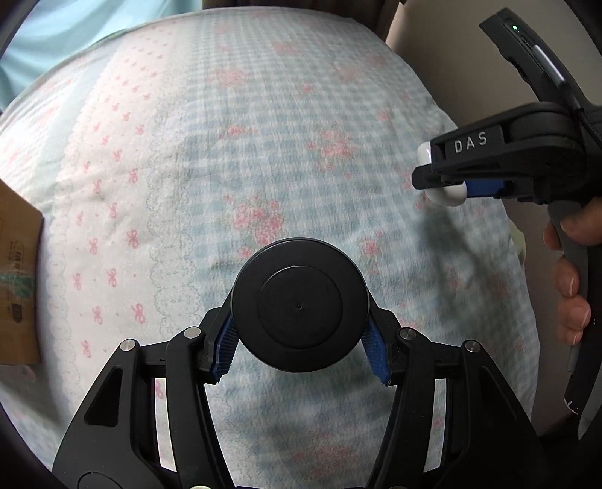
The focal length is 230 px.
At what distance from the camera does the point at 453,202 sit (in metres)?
0.15

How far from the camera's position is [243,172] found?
190 millimetres

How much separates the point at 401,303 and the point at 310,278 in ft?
0.42

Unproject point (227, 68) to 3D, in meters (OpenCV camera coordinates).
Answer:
(-0.098, -0.214, 0.241)

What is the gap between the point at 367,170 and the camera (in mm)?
214

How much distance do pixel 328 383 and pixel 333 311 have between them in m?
0.10

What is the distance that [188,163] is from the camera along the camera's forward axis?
0.600 feet

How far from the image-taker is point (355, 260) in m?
0.18

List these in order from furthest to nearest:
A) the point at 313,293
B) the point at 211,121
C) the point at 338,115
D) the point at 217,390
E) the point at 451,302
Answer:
the point at 338,115 > the point at 211,121 > the point at 451,302 > the point at 217,390 > the point at 313,293

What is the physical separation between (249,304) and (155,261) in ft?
0.39

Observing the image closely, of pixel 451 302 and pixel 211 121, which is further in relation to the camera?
pixel 211 121

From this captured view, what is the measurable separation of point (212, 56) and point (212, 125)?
16.7 centimetres

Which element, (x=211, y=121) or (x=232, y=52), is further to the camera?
(x=232, y=52)

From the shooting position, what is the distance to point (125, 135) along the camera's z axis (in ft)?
0.59

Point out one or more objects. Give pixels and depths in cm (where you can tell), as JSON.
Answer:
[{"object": "cardboard box", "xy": [17, 286]}, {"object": "black round disc", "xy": [300, 306], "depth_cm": 7.7}]

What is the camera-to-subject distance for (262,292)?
78mm

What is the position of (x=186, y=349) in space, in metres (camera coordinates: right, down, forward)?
(-0.038, 0.039, 0.063)

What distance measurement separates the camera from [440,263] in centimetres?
19.0
